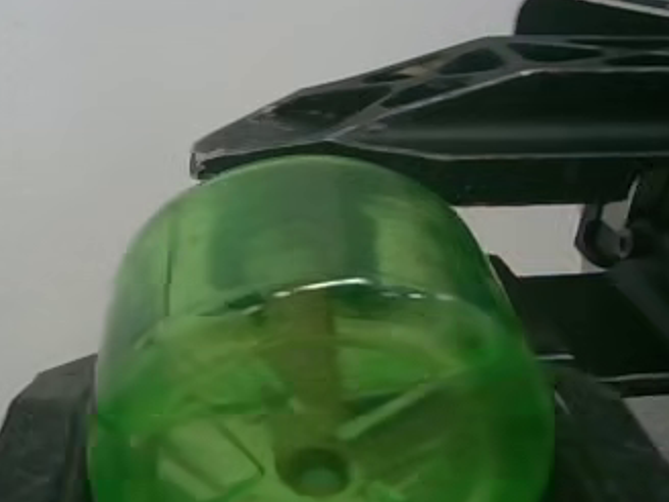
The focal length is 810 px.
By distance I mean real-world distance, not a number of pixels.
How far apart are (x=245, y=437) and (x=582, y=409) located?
31mm

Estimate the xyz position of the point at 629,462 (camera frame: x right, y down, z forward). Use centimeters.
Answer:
(2.4, 1.7, 6.8)

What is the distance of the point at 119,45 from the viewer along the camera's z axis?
23.0 centimetres

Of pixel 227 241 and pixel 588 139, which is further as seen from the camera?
pixel 588 139

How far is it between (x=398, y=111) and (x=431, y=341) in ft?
0.11

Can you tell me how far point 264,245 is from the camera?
6.7 cm

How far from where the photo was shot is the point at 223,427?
65 mm

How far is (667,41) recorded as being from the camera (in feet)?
0.36

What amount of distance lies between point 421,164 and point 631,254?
0.194ft

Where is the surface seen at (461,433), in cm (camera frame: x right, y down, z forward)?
(1.0, 1.5, 6.8)

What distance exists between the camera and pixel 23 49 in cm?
20.3

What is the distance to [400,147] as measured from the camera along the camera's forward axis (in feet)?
0.29

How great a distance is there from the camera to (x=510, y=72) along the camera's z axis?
94 mm

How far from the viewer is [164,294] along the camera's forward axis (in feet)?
0.22

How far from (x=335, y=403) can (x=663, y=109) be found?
2.33 inches

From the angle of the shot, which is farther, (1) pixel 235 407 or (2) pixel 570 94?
(2) pixel 570 94

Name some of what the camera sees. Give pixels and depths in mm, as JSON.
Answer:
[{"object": "bottle", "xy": [315, 388], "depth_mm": 65}]

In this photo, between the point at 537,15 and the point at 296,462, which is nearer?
the point at 296,462
